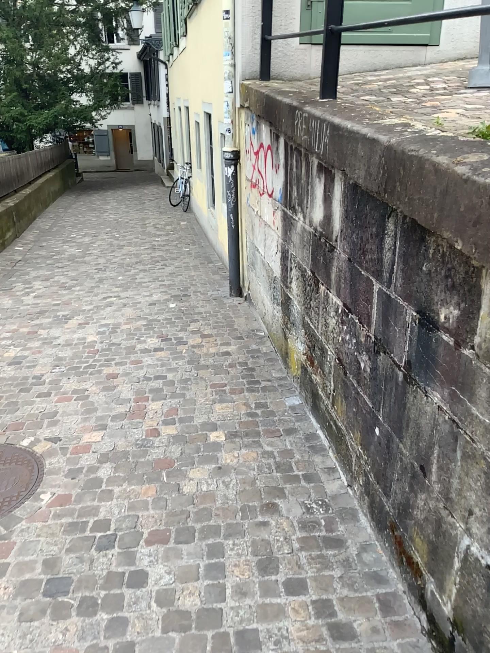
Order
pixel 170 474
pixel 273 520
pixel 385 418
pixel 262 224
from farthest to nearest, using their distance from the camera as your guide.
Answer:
pixel 262 224 → pixel 170 474 → pixel 273 520 → pixel 385 418

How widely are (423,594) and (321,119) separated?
1.76 m

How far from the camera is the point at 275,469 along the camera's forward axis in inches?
101

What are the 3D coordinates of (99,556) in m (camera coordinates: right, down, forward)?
(-0.55, 0.90, 2.07)

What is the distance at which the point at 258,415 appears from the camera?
3.05m

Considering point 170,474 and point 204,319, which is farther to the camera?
point 204,319

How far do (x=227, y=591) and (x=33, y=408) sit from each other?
6.20ft

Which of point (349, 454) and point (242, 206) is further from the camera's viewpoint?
point (242, 206)

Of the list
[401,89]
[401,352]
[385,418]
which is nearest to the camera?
[401,352]

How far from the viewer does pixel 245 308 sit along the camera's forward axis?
486cm

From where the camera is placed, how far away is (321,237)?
253 centimetres

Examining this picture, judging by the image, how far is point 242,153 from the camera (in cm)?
445

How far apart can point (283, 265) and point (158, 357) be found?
116 cm

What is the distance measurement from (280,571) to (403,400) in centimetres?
78

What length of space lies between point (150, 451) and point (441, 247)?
1857mm

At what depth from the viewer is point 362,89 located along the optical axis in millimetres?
3365

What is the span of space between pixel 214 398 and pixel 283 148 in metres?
1.55

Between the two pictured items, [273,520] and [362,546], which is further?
[273,520]

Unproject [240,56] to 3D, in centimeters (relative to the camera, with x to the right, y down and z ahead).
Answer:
(-3, -216, 445)

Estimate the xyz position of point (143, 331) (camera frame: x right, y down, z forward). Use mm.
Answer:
(-819, 99, 4402)

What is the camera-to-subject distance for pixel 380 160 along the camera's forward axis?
1.63 m

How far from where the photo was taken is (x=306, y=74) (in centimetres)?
437

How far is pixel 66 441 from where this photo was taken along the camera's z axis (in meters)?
2.89
